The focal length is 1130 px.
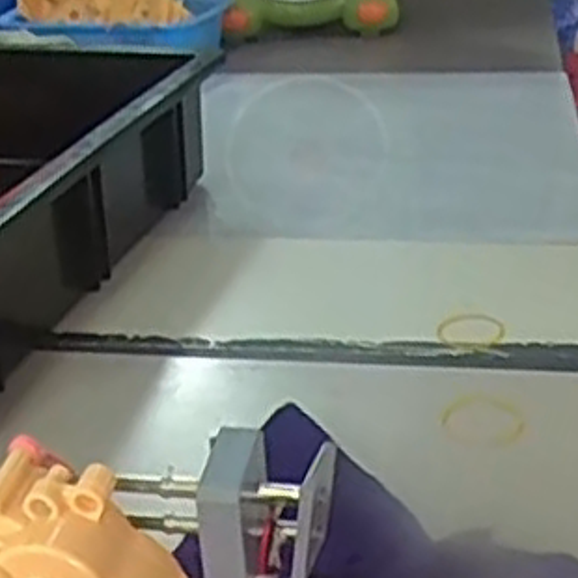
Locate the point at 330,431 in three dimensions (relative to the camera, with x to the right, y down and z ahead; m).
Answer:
(0.019, 0.064, 0.502)

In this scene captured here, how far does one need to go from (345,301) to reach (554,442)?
232 millimetres

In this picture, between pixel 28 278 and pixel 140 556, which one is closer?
pixel 140 556

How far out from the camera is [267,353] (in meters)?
0.59

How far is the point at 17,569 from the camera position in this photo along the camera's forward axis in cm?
24.8

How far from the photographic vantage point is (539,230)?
2.453 feet

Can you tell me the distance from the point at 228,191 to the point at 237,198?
0.01 meters

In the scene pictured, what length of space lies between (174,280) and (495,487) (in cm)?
31.7

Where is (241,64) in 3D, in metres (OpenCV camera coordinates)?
(-0.049, -0.229, 1.150)

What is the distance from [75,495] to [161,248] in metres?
0.49

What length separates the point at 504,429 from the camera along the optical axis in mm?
525

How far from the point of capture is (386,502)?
46.0 cm

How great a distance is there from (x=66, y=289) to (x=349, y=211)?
22.9 cm

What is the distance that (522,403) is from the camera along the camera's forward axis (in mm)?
540

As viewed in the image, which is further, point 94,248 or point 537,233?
point 537,233

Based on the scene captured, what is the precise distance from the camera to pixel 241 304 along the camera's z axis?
73.1 cm

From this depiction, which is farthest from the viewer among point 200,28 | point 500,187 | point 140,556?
point 200,28

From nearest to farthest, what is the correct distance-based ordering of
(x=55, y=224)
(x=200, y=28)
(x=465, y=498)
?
(x=465, y=498) → (x=55, y=224) → (x=200, y=28)

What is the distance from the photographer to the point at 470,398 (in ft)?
1.79

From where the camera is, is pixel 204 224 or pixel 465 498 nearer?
pixel 465 498

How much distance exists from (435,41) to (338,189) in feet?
1.42

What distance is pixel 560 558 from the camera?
1.416 feet

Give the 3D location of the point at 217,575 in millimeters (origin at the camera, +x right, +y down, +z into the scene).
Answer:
(-17, 66, 260)
